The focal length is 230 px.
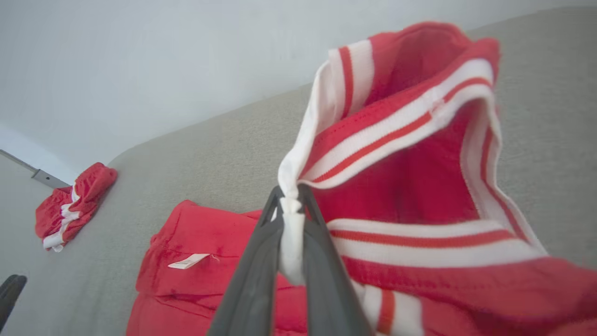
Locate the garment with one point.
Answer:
(410, 195)

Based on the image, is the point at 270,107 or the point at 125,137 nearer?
the point at 270,107

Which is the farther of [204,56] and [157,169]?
[204,56]

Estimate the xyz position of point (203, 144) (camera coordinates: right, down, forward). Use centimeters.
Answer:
(-17.4, -7.3, 41.2)

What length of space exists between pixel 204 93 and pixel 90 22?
28.9 cm

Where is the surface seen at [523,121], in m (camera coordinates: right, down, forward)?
(0.205, -0.057, 0.200)

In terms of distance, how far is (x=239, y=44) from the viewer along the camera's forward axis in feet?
1.674

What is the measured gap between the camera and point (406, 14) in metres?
0.427

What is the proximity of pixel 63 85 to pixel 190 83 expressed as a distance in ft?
1.374

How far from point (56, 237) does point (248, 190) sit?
0.433 meters

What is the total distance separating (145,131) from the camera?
753 millimetres

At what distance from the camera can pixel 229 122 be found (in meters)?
0.429

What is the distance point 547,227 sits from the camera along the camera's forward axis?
151mm

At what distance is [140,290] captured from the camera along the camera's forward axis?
0.844 feet

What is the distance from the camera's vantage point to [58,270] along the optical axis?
0.401 metres

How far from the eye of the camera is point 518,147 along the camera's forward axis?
0.617ft

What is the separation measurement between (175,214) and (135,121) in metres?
0.606
